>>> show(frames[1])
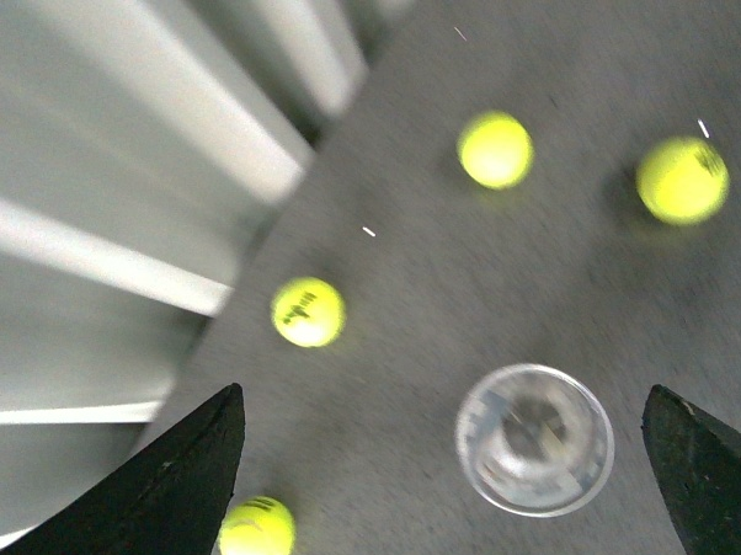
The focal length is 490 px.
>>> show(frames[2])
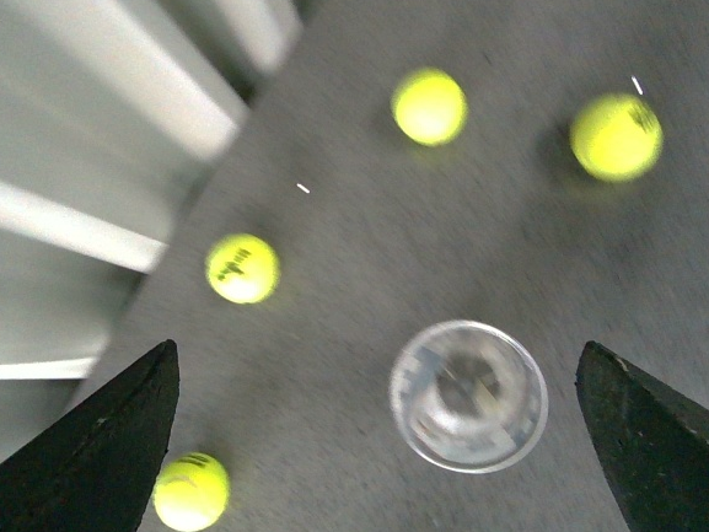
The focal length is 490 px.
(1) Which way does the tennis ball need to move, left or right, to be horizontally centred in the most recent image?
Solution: Left.
